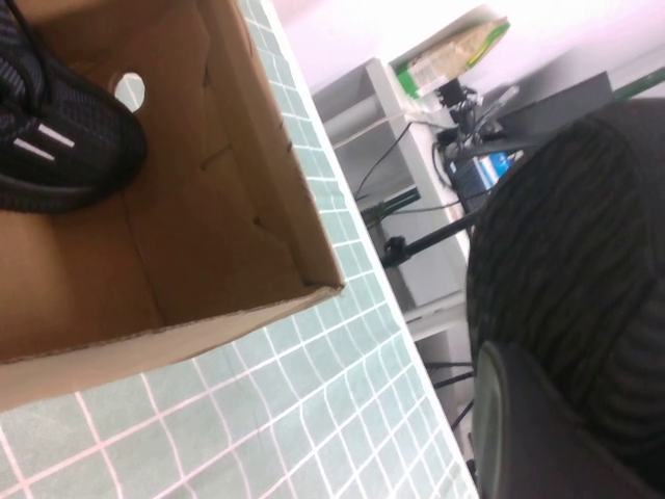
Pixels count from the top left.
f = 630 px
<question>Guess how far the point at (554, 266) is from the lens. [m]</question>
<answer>About 0.120 meters</answer>
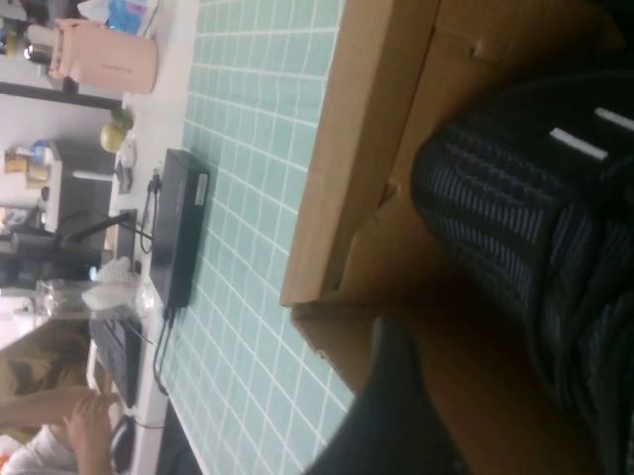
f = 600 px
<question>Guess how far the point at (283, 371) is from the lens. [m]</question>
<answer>About 0.591 meters</answer>
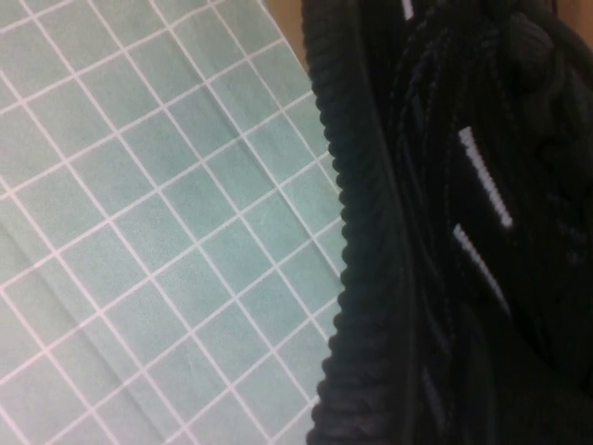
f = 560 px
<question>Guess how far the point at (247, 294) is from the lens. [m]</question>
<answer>About 0.422 meters</answer>
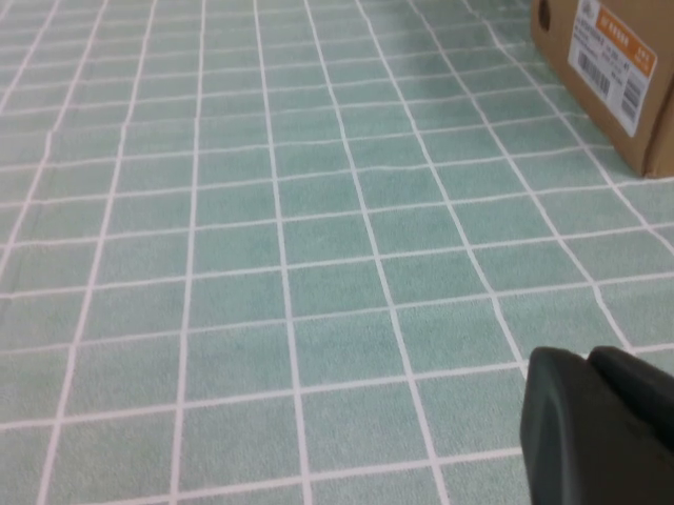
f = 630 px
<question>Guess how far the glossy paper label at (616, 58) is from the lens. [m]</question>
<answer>About 0.373 meters</answer>
